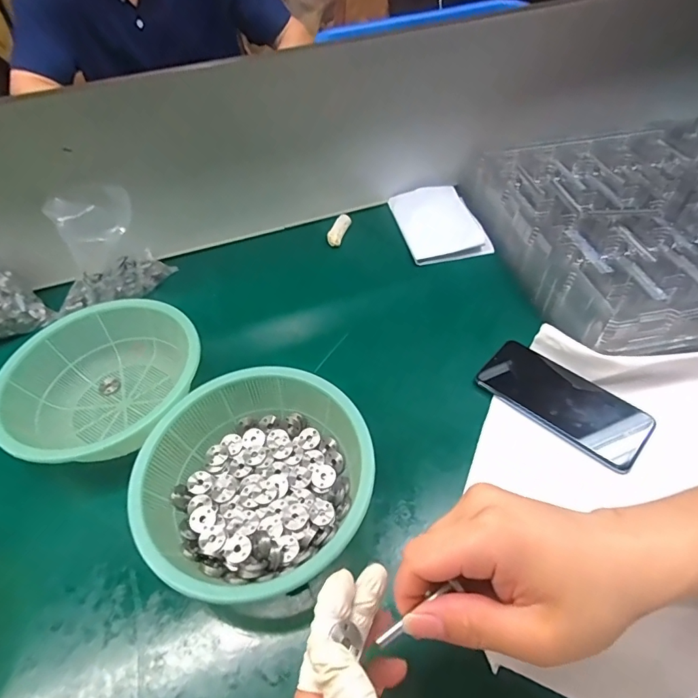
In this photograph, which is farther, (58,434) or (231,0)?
(231,0)

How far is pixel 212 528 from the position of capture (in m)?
0.366

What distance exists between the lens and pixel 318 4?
209.6 centimetres

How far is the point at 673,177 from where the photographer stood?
61.1cm

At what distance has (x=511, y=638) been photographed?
209 mm

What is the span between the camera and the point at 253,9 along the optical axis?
102.6 centimetres

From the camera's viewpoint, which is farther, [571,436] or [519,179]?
[519,179]

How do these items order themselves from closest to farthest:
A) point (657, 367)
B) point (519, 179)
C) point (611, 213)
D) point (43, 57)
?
point (657, 367) < point (611, 213) < point (519, 179) < point (43, 57)

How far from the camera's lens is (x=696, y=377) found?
1.464 ft

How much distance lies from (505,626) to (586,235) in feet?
1.544

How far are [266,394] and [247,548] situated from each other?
0.134 meters

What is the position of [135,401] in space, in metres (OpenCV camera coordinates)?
(-0.226, 0.055, 0.475)

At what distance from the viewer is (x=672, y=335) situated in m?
0.435

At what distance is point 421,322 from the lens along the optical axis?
53.7 cm

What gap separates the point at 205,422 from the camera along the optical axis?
414mm

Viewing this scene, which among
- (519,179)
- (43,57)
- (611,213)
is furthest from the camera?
(43,57)

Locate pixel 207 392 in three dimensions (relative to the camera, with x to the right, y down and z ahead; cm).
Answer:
(-12.9, 3.9, 40.7)

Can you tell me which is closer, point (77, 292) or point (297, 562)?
point (297, 562)

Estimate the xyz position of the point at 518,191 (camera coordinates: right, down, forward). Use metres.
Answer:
(0.230, -0.213, 0.608)

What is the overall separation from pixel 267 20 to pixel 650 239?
0.993 metres

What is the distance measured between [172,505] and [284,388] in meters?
0.136

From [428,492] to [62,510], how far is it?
36.5cm

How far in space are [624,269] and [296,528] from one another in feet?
1.442
